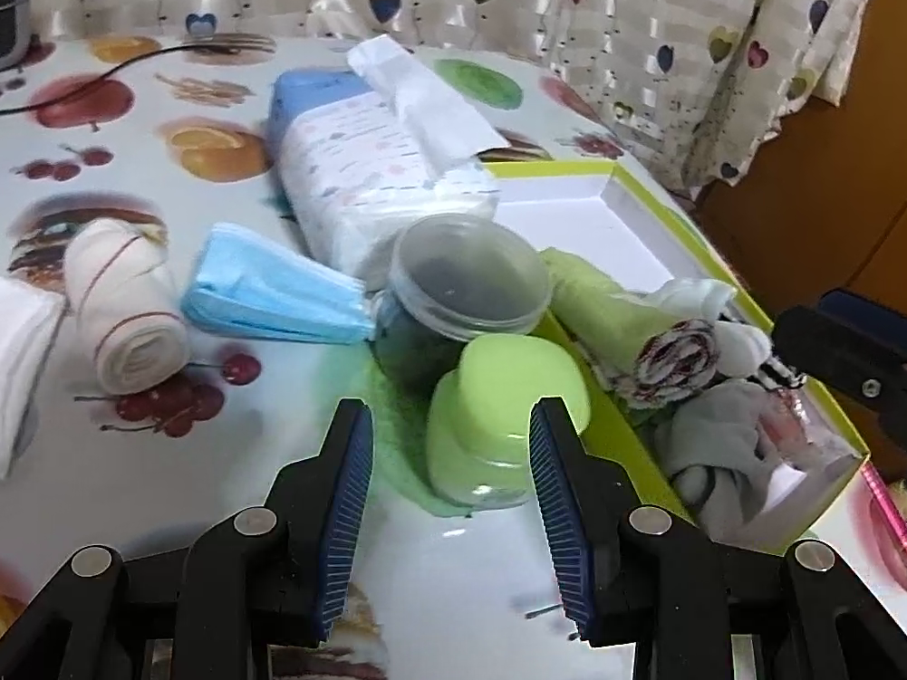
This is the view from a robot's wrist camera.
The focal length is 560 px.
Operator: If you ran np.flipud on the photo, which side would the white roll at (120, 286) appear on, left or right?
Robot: Left
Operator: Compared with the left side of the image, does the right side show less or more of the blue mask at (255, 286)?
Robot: Less
